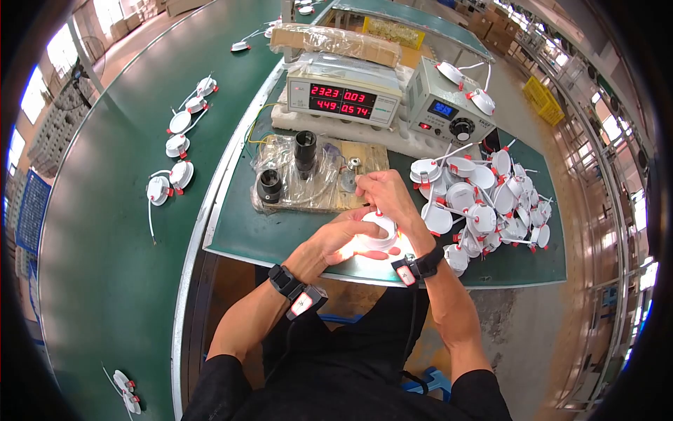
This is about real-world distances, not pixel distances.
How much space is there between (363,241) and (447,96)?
13.57 inches

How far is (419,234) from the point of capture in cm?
31.6

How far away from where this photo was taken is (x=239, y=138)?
459 millimetres

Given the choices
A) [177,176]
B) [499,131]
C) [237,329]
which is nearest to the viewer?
[237,329]

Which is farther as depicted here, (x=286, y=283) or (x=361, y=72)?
(x=361, y=72)

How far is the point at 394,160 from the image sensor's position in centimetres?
48.1

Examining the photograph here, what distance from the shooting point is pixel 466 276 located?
408mm

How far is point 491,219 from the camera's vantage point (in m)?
0.36

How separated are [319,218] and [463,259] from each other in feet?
1.02

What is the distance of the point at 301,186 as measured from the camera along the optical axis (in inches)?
15.85

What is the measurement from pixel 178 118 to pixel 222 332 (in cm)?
57.7

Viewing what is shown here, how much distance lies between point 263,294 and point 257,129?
377mm

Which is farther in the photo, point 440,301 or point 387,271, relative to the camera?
point 387,271

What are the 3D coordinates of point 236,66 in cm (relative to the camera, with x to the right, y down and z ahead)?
(-38.8, -55.8, 65.5)

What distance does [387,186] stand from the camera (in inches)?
13.62

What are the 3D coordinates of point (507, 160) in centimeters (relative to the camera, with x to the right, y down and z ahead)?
(45.5, -12.3, 42.4)

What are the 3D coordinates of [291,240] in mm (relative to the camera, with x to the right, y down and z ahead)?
(-80, 60, 392)

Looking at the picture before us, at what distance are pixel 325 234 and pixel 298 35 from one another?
17.19 inches

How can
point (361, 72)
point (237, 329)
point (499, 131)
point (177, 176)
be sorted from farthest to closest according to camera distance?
point (499, 131) → point (177, 176) → point (361, 72) → point (237, 329)

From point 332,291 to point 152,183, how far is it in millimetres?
994

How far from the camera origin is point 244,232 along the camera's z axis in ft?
1.26

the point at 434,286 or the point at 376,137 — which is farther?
the point at 376,137

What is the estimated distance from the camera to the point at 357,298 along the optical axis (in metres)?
1.09
